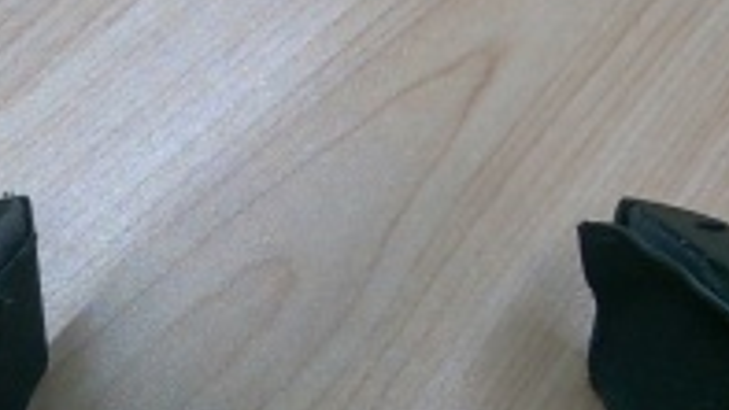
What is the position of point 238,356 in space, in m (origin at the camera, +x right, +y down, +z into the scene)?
(-0.016, 0.020, 0.101)

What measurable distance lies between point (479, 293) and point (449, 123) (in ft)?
0.091

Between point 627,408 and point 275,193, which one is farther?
point 275,193

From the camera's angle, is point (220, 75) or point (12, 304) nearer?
point (12, 304)

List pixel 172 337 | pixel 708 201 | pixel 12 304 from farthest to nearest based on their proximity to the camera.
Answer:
pixel 708 201
pixel 172 337
pixel 12 304

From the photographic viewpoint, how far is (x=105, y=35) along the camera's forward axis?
0.411 feet

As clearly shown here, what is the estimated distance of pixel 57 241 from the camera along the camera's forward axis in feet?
0.350

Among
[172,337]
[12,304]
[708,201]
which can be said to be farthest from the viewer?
[708,201]

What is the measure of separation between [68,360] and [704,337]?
2.86 inches

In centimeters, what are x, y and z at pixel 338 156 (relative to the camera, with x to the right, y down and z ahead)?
(-0.4, -0.7, 11.8)

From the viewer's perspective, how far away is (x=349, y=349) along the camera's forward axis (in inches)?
4.08

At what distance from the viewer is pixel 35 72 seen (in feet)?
0.395

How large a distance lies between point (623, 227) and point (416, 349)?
30 millimetres

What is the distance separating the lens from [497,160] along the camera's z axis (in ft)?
0.397

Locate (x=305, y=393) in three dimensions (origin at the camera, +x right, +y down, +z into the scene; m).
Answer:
(-0.008, 0.024, 0.100)

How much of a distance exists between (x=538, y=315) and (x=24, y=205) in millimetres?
67

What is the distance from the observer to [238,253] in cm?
10.9

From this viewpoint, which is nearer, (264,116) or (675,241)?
(675,241)

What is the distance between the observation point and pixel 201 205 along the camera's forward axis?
0.112 metres

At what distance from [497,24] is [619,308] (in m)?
0.061

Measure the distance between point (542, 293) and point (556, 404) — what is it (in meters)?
0.015

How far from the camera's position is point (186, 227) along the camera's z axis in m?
0.110

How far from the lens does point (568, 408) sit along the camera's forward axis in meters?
0.103
